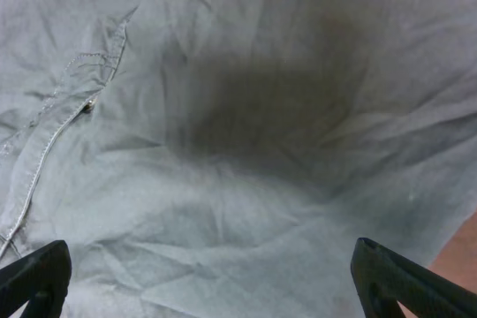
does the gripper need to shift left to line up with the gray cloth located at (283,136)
Nope.
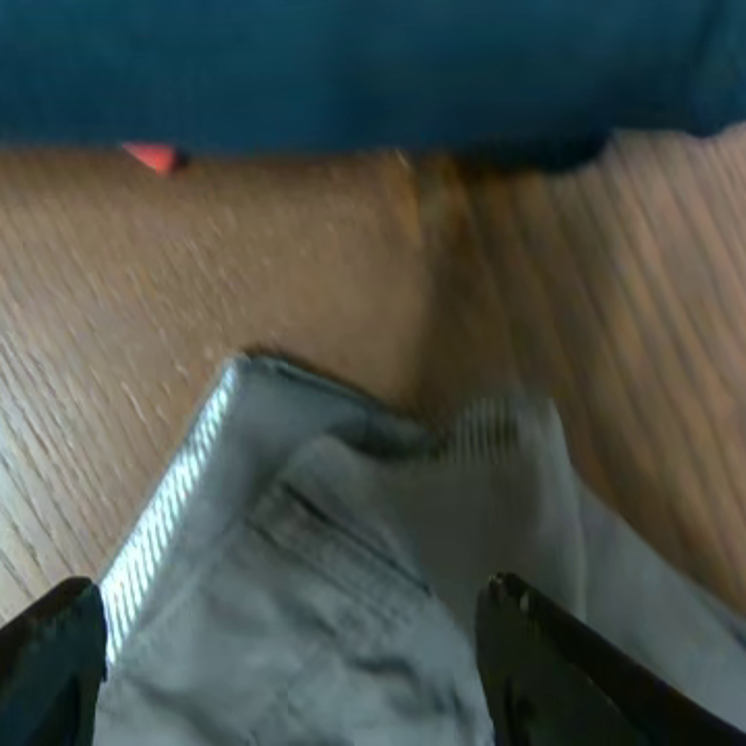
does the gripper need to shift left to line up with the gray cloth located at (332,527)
Nope.
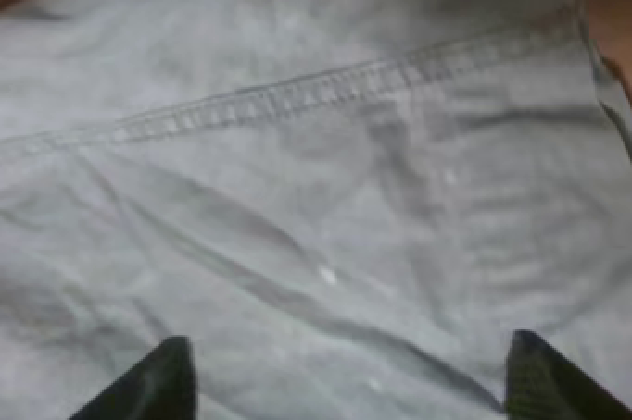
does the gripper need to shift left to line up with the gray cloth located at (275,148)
Yep.
